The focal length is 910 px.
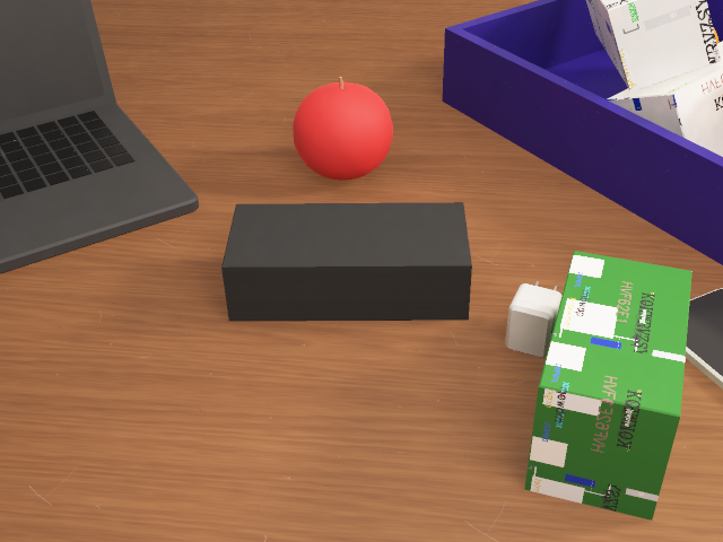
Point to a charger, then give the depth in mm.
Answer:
(532, 320), 578 mm

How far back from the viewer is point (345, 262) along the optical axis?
0.603 m

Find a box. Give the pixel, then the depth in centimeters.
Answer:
[348, 262], 60.3 centimeters

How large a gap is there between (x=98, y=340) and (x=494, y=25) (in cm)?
48.3

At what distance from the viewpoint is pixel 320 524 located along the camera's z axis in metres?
0.494

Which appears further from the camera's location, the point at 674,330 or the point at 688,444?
the point at 688,444

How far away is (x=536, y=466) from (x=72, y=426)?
0.278 metres

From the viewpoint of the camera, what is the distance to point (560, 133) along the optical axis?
30.20 inches

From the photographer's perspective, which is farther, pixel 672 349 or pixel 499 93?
pixel 499 93

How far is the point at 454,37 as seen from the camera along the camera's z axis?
841 millimetres

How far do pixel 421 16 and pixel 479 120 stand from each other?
0.269 meters

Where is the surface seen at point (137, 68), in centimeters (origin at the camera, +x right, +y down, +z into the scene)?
(-23.8, -21.5, 96.7)

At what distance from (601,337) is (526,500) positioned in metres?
0.100

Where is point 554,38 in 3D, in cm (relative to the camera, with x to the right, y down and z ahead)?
(19.6, -23.6, 92.4)

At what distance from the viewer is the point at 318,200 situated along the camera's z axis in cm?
75.3

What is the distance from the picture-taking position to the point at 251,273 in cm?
60.5

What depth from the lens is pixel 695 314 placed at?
615mm

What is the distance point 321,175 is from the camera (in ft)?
2.524

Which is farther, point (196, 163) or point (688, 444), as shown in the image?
point (196, 163)
